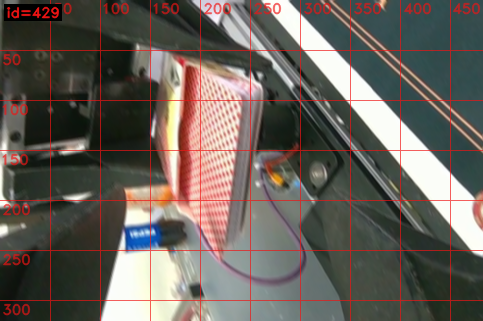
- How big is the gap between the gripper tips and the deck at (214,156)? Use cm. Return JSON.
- {"estimate_cm": 1.5}
